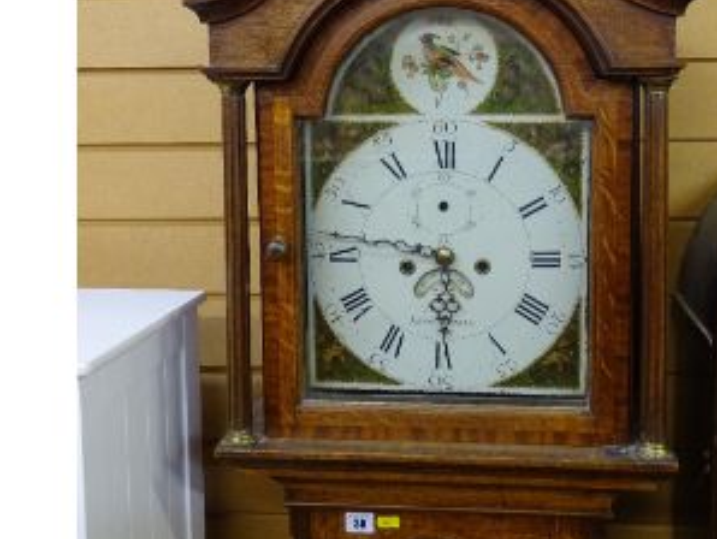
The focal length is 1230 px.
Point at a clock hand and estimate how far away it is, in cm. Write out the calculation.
Position in the image: (383, 241)
Endpoints: (323, 232), (434, 253)
Size in pixels = √((434 − 323)² + (253 − 232)²) = 113 px
Physical size ≈ 13.6 cm
Distance = focal length × physical size ÷ size in pixels = 1230 × 13.6 ÷ 113 = 148.0 cm
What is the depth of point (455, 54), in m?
1.47
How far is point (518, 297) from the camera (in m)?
1.48
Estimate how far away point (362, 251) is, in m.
1.50
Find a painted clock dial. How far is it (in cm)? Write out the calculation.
Position in the image: (448, 217)
Endpoints: (439, 10), (453, 391)
Size in pixels = √((453 − 439)² + (391 − 10)²) = 381 px
Physical size ≈ 45.8 cm
Distance = focal length × physical size ÷ size in pixels = 1230 × 45.8 ÷ 381 = 147.9 cm
